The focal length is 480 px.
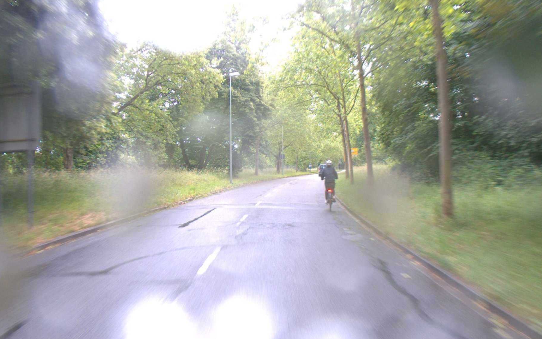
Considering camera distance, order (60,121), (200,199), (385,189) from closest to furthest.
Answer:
(60,121)
(385,189)
(200,199)

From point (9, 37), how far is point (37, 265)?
4.89 meters

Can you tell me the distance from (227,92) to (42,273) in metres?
41.4

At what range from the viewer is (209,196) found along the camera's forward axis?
89.9ft

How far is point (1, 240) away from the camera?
9.36 meters

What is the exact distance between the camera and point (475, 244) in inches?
343

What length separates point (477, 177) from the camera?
19.0 meters

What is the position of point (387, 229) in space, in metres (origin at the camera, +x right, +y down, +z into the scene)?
(2.71, 1.32, 11.16)

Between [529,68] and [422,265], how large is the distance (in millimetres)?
5447

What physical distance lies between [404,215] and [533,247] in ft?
13.8

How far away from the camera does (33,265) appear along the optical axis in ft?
27.1

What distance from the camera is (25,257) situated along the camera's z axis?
29.4ft

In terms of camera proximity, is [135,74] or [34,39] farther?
[135,74]

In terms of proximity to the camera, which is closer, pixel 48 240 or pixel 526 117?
pixel 48 240

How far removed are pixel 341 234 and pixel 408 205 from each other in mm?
4462

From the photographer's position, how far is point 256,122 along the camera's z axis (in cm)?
5024

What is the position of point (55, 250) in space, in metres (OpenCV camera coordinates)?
(-4.36, 1.55, 9.88)

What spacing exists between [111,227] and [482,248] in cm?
951

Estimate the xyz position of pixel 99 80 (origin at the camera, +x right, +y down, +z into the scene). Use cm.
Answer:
(-483, -239, 1368)

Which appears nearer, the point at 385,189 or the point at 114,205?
the point at 114,205

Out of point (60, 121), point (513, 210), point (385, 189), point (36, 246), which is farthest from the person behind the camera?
point (385, 189)

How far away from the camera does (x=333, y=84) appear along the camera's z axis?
3688 centimetres

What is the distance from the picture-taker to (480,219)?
440 inches
